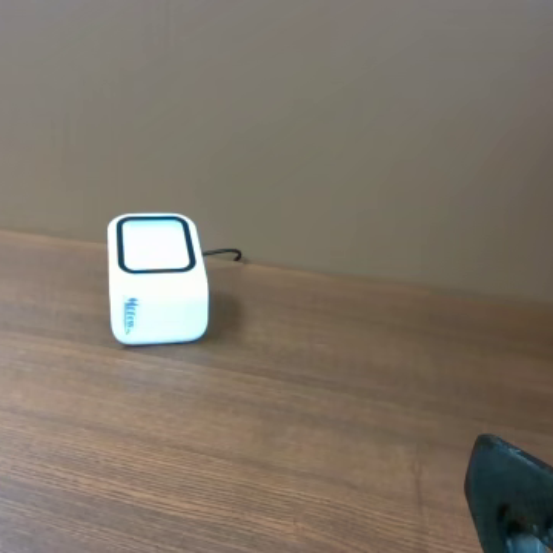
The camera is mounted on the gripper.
Can you estimate how wide the scanner at (x=158, y=277) actually is?
Options: 0.04 metres | 0.09 metres
0.09 metres
